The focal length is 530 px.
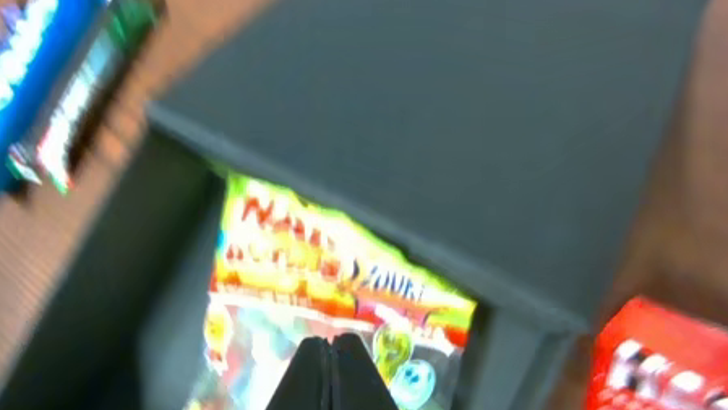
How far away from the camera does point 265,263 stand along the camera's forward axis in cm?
26.2

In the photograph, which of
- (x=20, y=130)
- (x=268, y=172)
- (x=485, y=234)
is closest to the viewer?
(x=485, y=234)

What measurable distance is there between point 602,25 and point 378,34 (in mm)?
106

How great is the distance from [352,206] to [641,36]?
0.544 feet

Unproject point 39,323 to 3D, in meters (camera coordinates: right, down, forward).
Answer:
(-0.143, 0.052, 0.222)

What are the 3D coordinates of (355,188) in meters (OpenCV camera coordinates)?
(-0.004, -0.006, 0.197)

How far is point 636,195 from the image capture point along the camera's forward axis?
0.661 ft

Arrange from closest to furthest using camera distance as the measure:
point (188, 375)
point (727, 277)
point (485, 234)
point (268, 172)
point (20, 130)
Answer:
point (485, 234) < point (268, 172) < point (727, 277) < point (188, 375) < point (20, 130)

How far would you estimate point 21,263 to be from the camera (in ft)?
1.065

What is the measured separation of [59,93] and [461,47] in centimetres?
24.8

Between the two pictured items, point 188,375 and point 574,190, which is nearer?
point 574,190

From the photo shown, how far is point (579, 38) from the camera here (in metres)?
0.247

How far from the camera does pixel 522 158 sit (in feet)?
0.672

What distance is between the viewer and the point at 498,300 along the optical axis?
0.611 feet

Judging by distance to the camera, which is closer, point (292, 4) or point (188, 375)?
point (292, 4)

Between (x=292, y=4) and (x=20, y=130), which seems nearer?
(x=292, y=4)

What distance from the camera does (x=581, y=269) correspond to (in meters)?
0.181

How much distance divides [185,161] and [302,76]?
0.082 meters

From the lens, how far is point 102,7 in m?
0.321

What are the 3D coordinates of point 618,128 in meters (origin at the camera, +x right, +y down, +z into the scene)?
(0.102, -0.031, 0.219)

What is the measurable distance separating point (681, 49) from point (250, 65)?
0.201 m

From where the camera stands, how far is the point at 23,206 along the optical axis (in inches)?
13.17

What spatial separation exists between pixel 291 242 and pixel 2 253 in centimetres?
21.4
